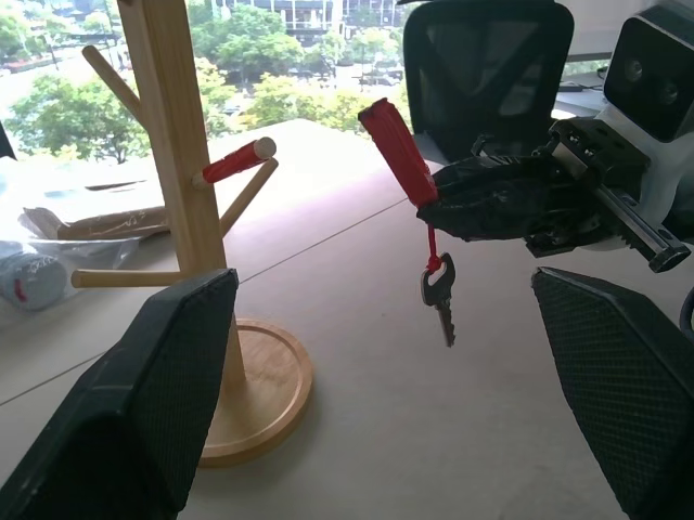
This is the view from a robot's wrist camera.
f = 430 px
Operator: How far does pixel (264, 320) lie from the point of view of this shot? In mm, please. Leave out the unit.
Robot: 394
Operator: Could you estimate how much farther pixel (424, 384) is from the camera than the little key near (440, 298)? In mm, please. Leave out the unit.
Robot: 119
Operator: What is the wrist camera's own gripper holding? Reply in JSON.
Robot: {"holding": null}
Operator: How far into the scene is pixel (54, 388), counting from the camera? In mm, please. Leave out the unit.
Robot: 324
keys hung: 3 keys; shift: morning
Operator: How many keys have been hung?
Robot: 3 keys
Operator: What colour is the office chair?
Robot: Black
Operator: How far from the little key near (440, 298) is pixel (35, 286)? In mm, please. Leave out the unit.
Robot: 382
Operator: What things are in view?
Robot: Wooden stand with pegs, key on a red strap, robot arm, chair, table, plastic bags, window, trees
